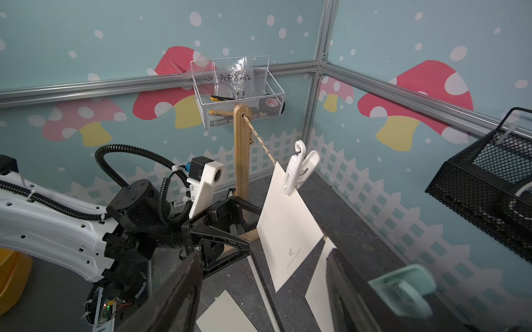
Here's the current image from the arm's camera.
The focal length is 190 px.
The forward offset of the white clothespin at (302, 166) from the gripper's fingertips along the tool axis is 10.4 cm.
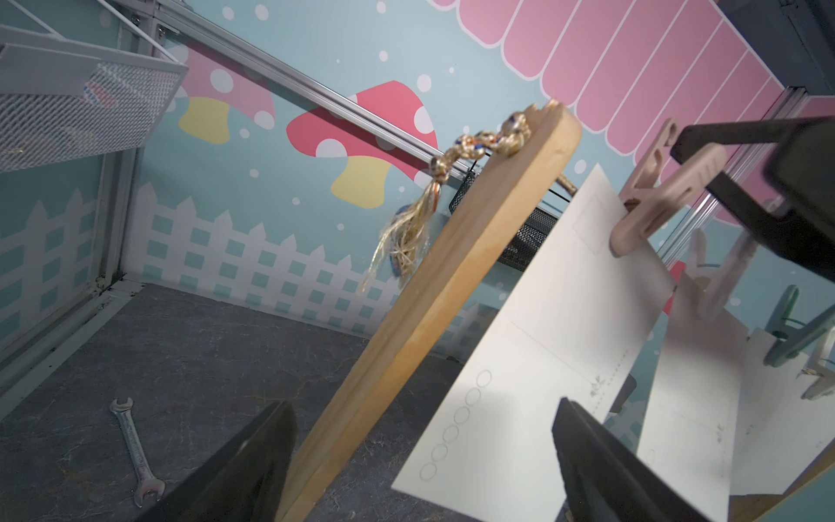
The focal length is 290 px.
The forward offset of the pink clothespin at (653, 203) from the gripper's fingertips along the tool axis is 6.7 cm.
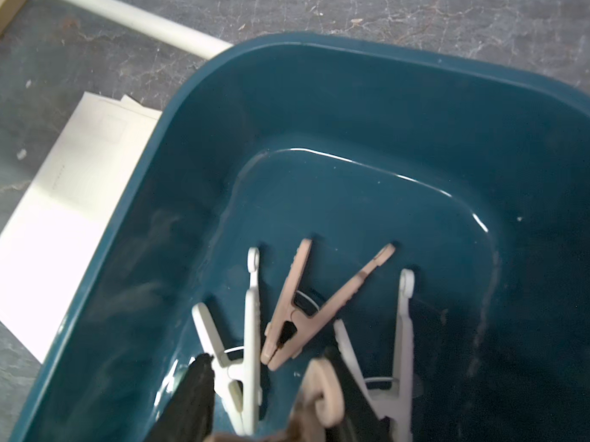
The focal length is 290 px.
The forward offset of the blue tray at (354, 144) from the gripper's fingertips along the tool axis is 9.3 cm.
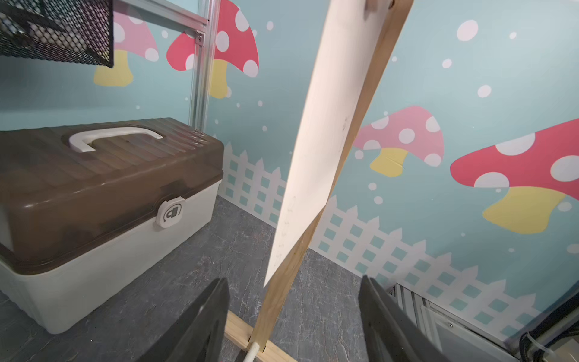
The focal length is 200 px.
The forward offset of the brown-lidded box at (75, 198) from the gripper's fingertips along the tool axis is 13.1 cm.
